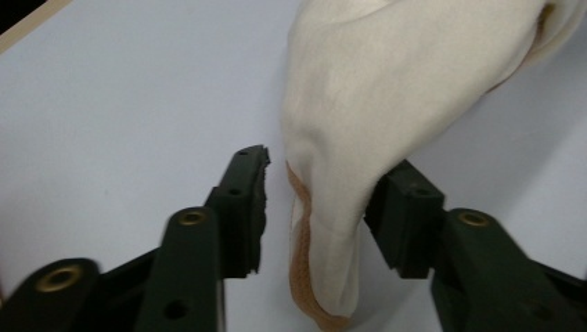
Q1. Compare the depth of the cloth @ (374, 90) and point (164, 174); which is closer to the camera?
A1. cloth @ (374, 90)

Q2. Range to point (136, 31)? I need it in centimetres. Digits only.
A2. 24.4

Q3. Check: point (176, 105) nearer than 10 cm to camera?
A3. No

Q4. What is the distance between the camera and point (481, 241)? I need it in centimetres. Digits only.
A4. 6.2

Q5. Find the depth of point (370, 181). I need it in centimetres. Digits only.
A5. 8.4

Q6. Need depth of point (237, 96) from the camera. I need it in centimetres. Digits only.
A6. 18.6

Q7. please estimate depth for point (262, 318)
I need it in centimetres. Digits only.
A7. 12.5

